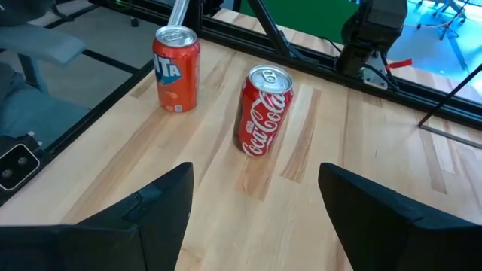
- Tell me which way, left or right, the TCP should go for the orange Fanta can seen at (175, 68). Format: JSON
- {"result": "left"}
- So is the Coca-Cola can seen at (265, 110) left of the fingers, or right of them? Format: JSON
- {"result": "right"}
- find the forward offset of the orange Fanta can seen at (175, 68) from the fingertips along the gripper's pointing direction
Give it in inches. Format: JSON
- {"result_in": 9.7}
- Camera distance of the Coca-Cola can seen at (265, 110)? Give it in inches. Format: JSON
- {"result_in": 11.5}
